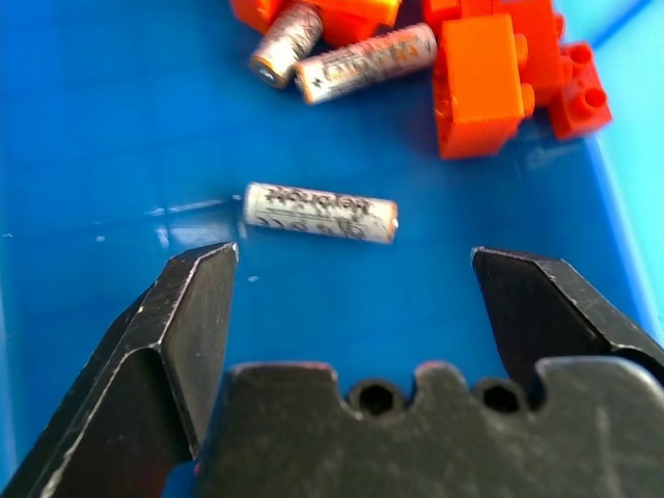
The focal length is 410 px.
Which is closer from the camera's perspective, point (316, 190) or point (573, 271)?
point (573, 271)

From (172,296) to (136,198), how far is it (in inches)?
3.64

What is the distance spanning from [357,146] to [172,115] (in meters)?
0.07

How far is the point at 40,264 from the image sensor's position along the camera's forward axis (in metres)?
0.14

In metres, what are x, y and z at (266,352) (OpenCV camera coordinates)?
(-0.021, 0.035, 0.140)

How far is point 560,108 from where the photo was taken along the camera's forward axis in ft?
0.46

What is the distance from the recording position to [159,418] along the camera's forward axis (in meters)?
0.06

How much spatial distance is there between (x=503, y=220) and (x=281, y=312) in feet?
0.28

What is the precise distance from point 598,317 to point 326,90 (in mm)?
117

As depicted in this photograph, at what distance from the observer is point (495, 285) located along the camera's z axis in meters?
0.09

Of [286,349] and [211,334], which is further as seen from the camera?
[286,349]

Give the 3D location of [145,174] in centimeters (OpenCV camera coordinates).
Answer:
(-6.6, -2.7, 14.9)

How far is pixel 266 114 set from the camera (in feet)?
0.51

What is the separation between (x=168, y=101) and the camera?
0.502 feet

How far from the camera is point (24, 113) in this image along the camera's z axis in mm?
149

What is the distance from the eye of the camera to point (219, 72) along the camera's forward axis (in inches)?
6.13

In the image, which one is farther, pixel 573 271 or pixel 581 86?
pixel 581 86

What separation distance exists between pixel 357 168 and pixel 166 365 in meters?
0.11

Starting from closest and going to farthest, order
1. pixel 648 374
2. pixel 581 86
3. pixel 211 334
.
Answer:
pixel 648 374, pixel 211 334, pixel 581 86

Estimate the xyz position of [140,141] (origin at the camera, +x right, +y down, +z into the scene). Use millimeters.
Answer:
(-69, -40, 150)

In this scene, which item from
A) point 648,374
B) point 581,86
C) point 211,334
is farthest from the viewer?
point 581,86

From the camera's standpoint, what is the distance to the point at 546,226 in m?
0.14

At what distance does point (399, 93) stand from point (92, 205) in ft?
0.40
